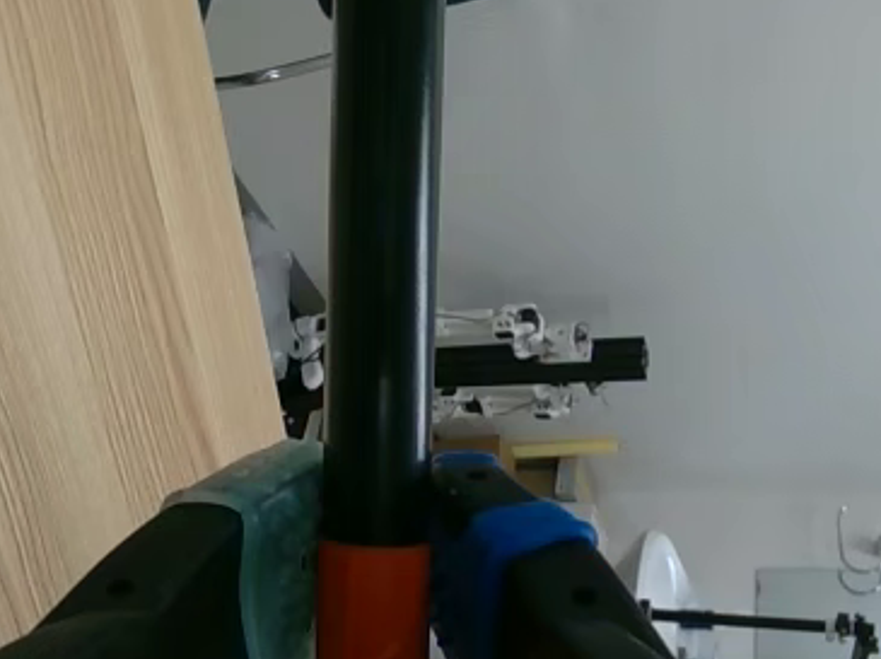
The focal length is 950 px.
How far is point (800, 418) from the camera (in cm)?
201.6
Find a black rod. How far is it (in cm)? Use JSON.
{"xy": [384, 247], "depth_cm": 10.7}
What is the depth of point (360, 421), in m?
0.110
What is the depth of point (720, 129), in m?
1.355
